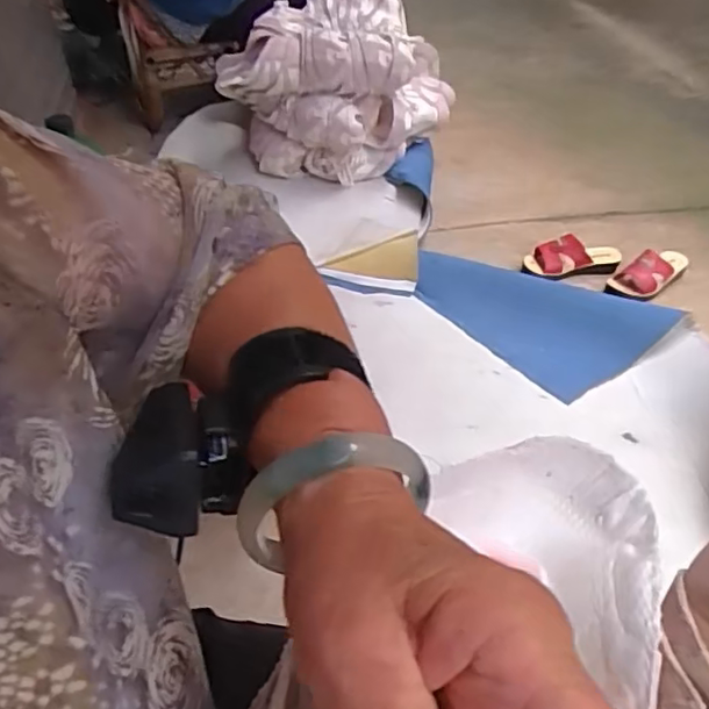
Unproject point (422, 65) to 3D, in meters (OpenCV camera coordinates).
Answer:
(0.176, -0.750, 1.790)

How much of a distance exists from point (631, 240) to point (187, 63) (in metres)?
1.26

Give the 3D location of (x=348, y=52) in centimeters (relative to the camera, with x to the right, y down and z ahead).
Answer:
(-1.5, -68.6, 157.0)

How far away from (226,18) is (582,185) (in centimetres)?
103.5

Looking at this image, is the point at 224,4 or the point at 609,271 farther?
the point at 224,4

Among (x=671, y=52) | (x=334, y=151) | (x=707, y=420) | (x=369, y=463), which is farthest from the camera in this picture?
(x=671, y=52)

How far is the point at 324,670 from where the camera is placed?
16.2cm

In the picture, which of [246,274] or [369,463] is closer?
[369,463]

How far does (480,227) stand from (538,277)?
0.27m

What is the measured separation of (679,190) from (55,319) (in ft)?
6.22

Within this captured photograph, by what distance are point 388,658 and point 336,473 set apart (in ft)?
0.21

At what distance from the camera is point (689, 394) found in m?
1.30

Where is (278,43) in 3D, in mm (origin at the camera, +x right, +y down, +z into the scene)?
(-181, -739, 1640)

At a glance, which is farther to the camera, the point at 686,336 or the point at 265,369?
the point at 686,336

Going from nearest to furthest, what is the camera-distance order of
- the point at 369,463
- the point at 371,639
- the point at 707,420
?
the point at 371,639 → the point at 369,463 → the point at 707,420

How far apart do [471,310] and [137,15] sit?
4.021 feet

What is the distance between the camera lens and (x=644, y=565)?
31.2cm

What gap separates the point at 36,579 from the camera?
207mm

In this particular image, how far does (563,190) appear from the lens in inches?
71.75

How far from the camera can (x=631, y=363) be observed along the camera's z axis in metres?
1.32

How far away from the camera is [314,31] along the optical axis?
1.64 m

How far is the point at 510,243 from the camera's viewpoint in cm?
165.4

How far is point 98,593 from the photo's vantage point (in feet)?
0.82
